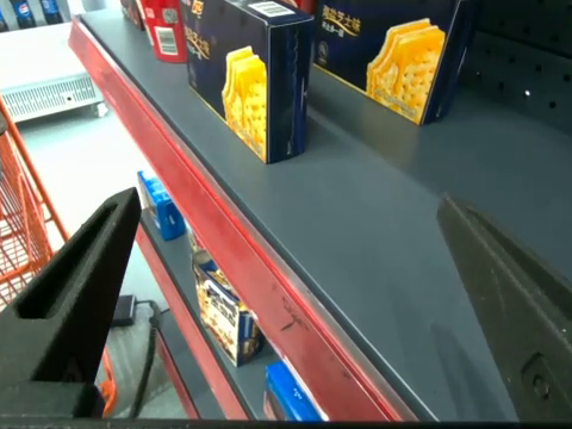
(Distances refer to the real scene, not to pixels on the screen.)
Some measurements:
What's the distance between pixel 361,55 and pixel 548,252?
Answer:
22cm
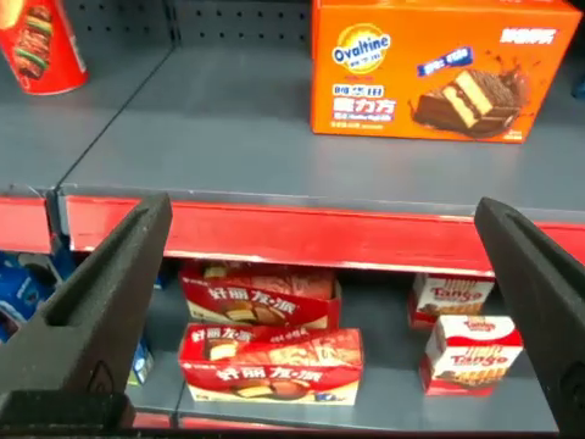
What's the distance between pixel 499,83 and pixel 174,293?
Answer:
58cm
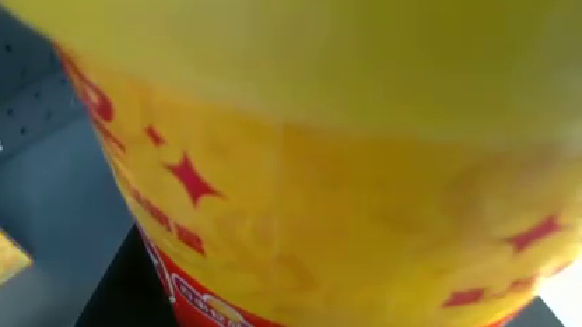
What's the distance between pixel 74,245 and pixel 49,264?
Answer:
2cm
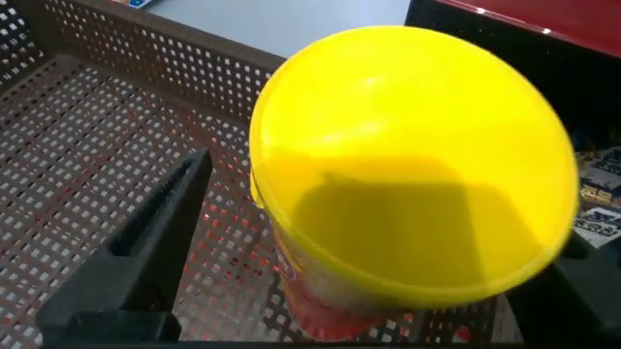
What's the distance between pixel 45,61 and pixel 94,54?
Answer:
7cm
